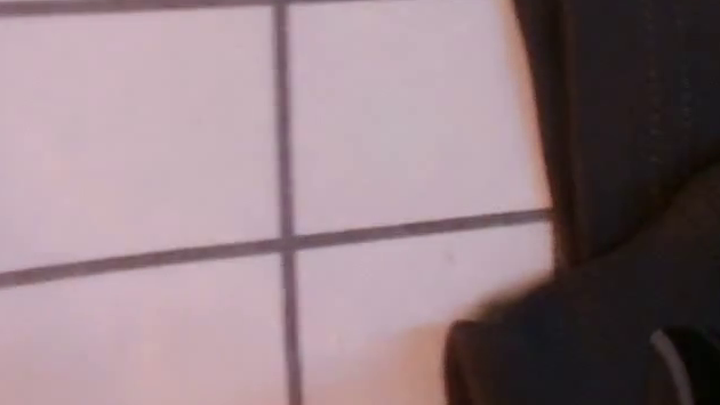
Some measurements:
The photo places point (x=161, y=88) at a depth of 15.9 centimeters.
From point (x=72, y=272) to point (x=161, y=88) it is 3.1 centimeters.
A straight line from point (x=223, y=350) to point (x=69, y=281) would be 2.7 centimeters long.
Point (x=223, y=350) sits 16.7 centimeters from the camera.
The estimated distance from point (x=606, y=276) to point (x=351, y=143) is 5.3 centimeters.
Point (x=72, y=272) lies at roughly 15.9 centimeters from the camera.
